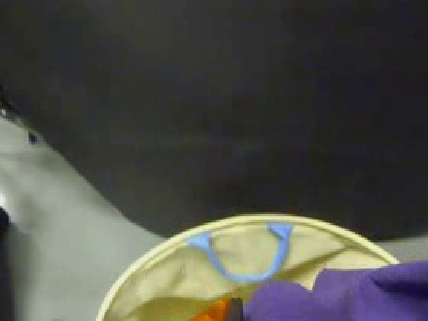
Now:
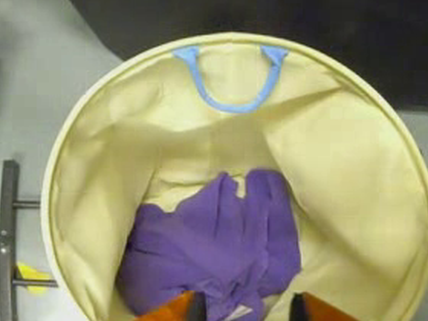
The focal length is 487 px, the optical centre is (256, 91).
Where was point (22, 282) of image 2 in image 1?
out of view
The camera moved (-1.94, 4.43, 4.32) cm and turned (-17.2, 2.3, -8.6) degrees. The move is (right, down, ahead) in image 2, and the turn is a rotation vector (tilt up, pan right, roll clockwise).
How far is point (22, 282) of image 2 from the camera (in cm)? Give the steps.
Match in image 1: out of view, so can't triangulate
Depth ≈ 62.9 cm
